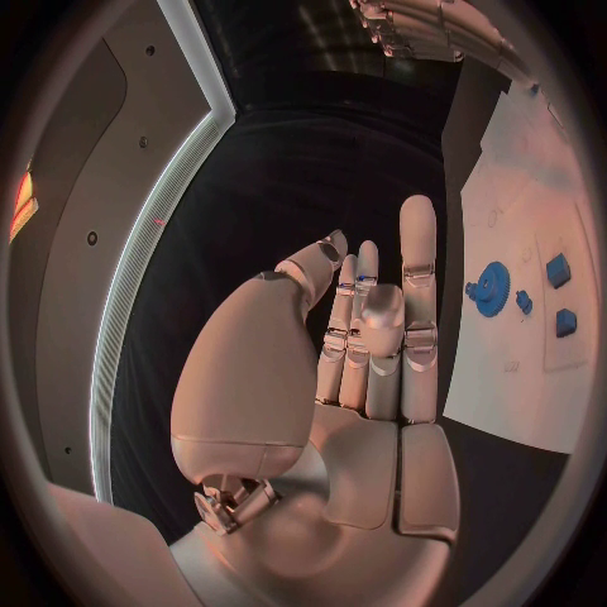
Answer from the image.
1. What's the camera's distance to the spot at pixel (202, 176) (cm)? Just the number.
122.5
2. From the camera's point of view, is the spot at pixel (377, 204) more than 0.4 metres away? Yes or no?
yes
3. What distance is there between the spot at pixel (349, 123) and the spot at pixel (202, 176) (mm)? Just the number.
1268
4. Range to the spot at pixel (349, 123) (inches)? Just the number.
35.4
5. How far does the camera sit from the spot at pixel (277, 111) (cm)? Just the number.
120.3
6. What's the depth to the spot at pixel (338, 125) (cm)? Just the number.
91.5
